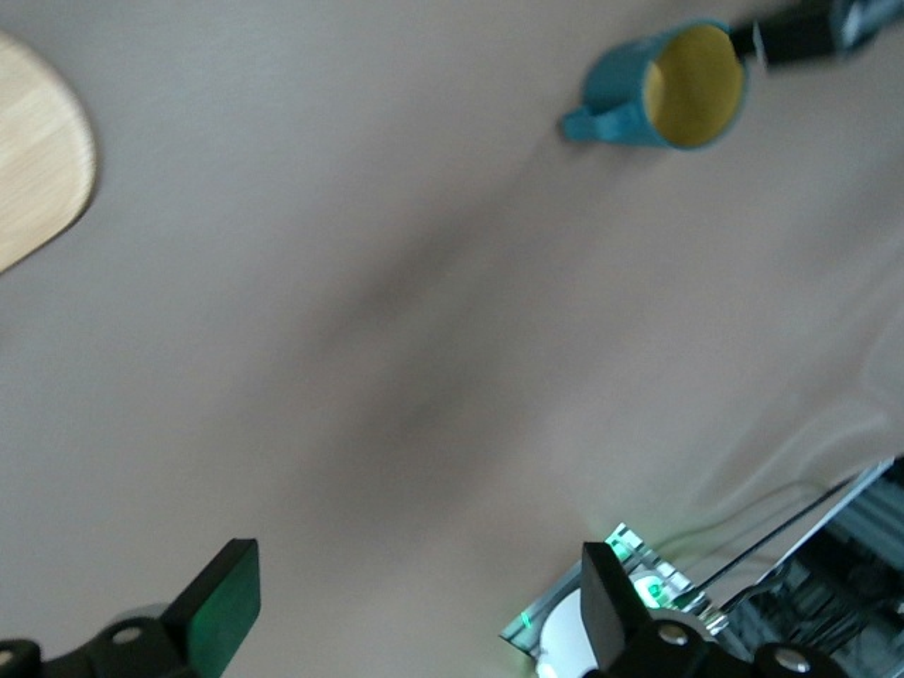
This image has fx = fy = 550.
How far must I translate sideways so my jaws align with the cup at pixel (670, 92) in meters? Return JSON. Positive means right. Answer: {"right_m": 0.178}
0.6 metres forward along the gripper axis — would that still leave it short of the cup at pixel (670, 92)? Return JSON. Answer: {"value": false}
